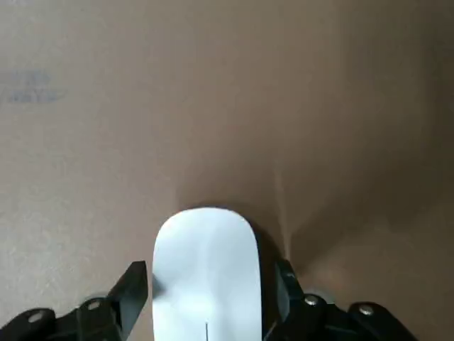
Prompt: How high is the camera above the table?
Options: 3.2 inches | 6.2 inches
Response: 6.2 inches

